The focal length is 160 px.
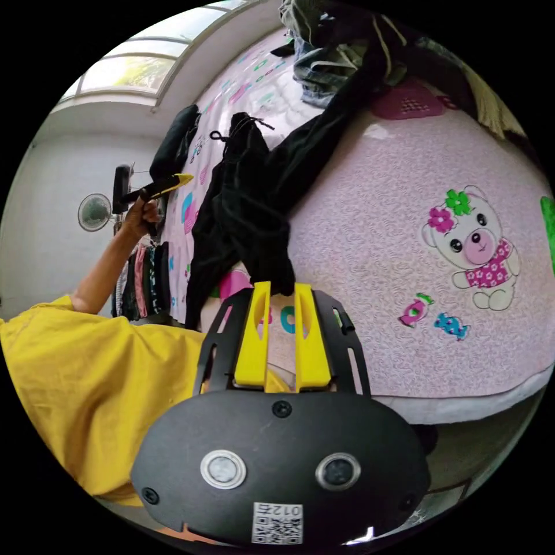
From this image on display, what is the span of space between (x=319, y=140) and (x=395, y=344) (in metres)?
0.233

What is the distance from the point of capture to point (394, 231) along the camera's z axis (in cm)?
12.2

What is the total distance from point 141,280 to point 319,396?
0.770 meters

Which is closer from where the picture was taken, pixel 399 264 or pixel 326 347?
pixel 326 347

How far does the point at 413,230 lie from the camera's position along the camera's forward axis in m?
0.110

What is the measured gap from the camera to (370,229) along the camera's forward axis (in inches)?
5.40

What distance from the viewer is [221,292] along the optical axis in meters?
0.304

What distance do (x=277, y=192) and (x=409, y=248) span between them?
6.21 inches

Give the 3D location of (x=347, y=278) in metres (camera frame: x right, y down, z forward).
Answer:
(0.071, -0.003, 0.153)

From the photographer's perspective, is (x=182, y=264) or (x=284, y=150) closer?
(x=284, y=150)

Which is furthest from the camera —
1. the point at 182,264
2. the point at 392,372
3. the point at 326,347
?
the point at 182,264

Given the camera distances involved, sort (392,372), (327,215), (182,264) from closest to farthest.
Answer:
(392,372), (327,215), (182,264)

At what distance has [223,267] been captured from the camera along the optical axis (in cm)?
28.5

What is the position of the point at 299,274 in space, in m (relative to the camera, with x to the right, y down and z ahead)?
(0.027, -0.009, 0.192)

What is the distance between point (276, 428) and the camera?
0.038m

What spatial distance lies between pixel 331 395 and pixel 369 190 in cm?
17.6

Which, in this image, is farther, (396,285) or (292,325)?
(292,325)

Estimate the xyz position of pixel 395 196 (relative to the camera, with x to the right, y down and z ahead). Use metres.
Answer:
(0.113, -0.081, 0.118)

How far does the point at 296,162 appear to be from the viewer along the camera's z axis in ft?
0.535

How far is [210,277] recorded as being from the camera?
311 mm

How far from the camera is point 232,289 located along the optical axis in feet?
0.918

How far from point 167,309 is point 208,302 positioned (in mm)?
457

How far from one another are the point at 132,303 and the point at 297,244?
0.724m
